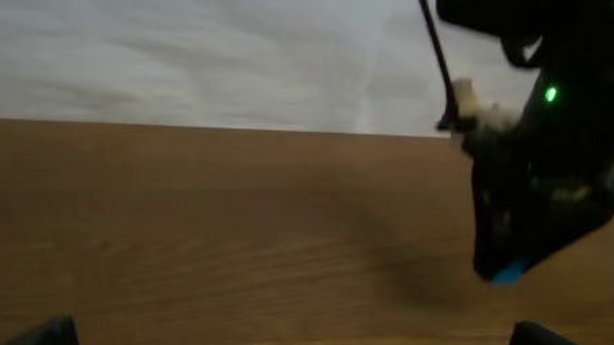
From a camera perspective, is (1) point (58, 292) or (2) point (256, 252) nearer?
(1) point (58, 292)

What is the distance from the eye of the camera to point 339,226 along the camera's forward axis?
1.505 feet

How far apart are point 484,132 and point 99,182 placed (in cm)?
37.9

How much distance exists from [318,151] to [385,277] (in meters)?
0.25

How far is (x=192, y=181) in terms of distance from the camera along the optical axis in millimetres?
494

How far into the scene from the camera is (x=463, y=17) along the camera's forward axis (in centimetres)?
26.4

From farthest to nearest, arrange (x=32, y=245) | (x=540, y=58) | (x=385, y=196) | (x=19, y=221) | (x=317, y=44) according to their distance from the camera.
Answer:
(x=317, y=44), (x=385, y=196), (x=19, y=221), (x=32, y=245), (x=540, y=58)

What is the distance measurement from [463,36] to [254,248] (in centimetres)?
45.2

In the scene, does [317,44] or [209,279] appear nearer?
[209,279]

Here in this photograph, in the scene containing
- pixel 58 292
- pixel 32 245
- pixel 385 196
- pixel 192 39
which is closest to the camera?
pixel 58 292

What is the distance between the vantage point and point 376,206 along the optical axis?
1.664 feet

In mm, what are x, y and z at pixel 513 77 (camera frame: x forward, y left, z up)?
(703, -319, 147)

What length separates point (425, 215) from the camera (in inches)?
19.86

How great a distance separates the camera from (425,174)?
60.1cm

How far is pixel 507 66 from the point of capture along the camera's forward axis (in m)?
0.69

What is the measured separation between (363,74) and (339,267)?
338mm

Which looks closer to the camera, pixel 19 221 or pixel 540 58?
pixel 540 58

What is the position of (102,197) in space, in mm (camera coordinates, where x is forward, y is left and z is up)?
(441, 208, -26)

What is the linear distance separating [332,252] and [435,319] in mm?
108

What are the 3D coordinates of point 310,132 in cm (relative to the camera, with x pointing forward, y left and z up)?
(67.3, -0.5, 6.0)

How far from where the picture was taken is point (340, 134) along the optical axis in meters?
0.68

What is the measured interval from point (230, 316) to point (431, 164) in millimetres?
398

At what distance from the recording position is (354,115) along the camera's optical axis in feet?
2.22
